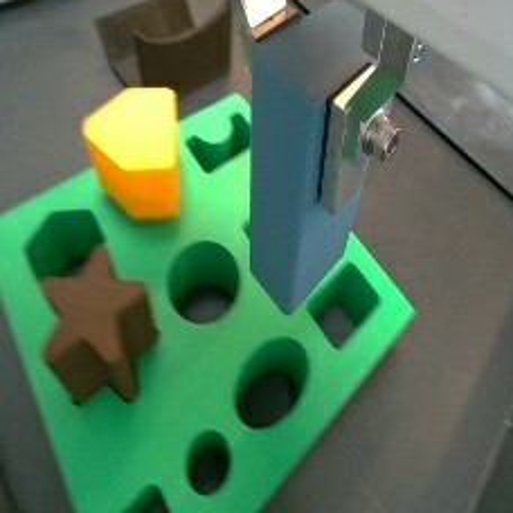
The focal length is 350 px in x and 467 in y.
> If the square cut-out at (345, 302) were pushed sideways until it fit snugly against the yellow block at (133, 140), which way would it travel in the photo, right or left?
left
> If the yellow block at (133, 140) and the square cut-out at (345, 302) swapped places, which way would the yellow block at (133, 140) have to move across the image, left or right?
right
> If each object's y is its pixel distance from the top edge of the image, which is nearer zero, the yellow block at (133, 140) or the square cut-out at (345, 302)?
the yellow block
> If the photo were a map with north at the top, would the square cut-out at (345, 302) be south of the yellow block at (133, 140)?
yes
